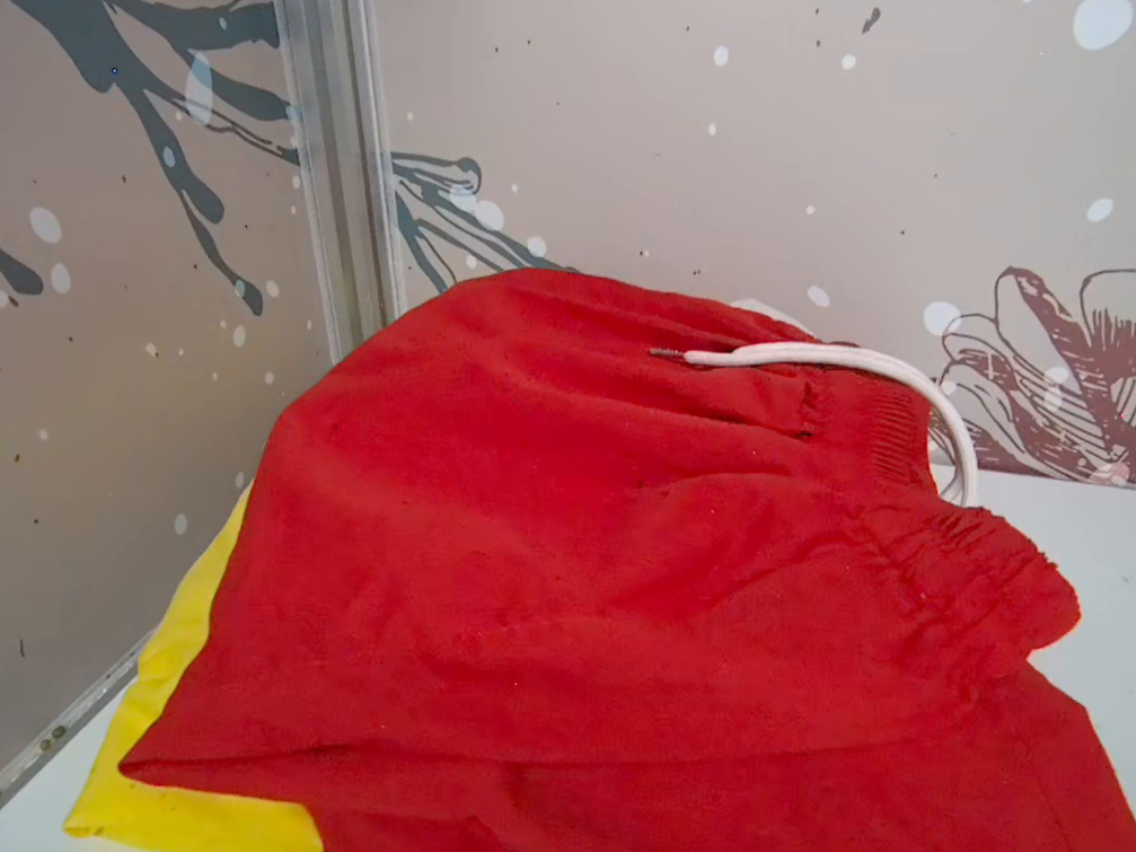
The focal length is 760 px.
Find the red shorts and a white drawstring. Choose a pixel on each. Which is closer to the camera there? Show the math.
Red shorts: pixel (623, 641), depth ≈ 20.6 cm
White drawstring: pixel (766, 354), depth ≈ 31.3 cm
Comparison: 20.6 < 31.3
Answer: red shorts
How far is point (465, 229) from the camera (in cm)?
50.0
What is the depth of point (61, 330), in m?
0.332
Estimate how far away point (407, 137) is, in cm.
48.3
